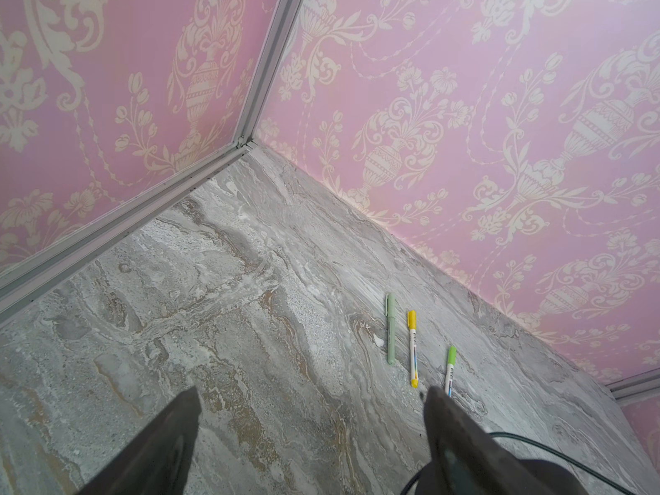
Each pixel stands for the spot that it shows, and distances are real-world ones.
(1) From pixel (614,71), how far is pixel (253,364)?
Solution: Approximately 72cm
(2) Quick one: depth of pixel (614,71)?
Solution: Approximately 50cm
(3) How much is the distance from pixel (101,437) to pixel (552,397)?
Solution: Approximately 79cm
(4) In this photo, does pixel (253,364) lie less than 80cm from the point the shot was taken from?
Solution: Yes
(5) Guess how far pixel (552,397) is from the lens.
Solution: Approximately 63cm
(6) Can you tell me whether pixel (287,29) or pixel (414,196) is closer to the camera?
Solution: Pixel (287,29)
